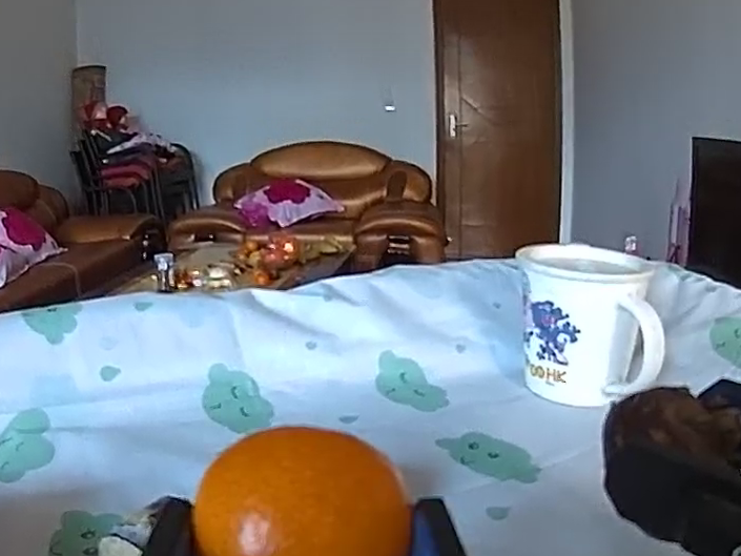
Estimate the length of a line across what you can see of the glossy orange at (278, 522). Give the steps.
Physical span ≈ 3.8 cm
Opposite edges: (193, 522), (410, 522)
Apparent span = 410 − 193 = 217 px
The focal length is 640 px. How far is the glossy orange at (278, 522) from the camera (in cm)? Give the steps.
Distance from the camera = focal length × physical span ÷ apparent span = 640 × 3.8 ÷ 217 = 11.2 cm
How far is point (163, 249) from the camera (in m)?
3.607
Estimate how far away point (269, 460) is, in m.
0.108
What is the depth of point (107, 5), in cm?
410.0
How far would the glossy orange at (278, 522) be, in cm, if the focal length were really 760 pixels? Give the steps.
Distance from the camera = focal length × physical span ÷ apparent span = 760 × 3.8 ÷ 217 = 13.3 cm
